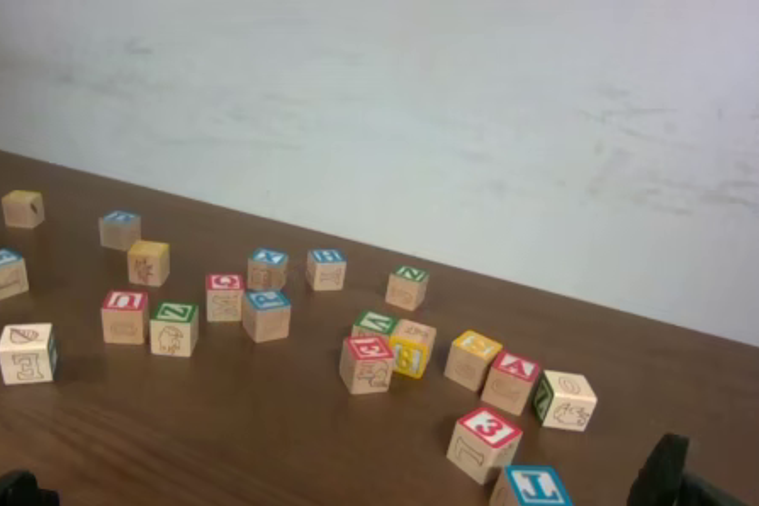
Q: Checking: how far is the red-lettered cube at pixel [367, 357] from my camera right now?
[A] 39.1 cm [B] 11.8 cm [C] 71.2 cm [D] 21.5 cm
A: A
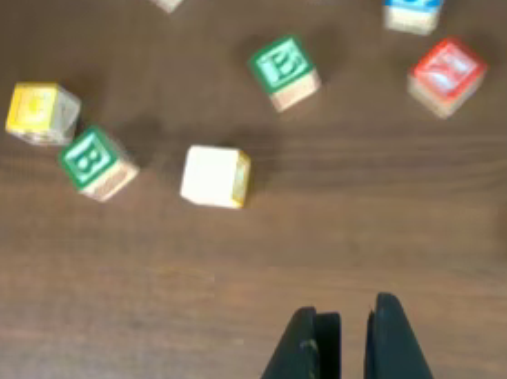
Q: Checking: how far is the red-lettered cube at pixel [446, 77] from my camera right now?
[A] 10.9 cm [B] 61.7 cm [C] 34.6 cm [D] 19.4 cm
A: C
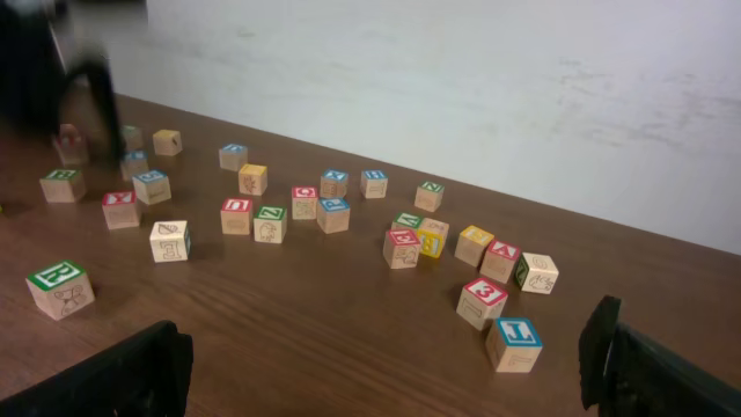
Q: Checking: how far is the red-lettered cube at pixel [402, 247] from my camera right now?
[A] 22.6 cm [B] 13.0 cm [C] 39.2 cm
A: C
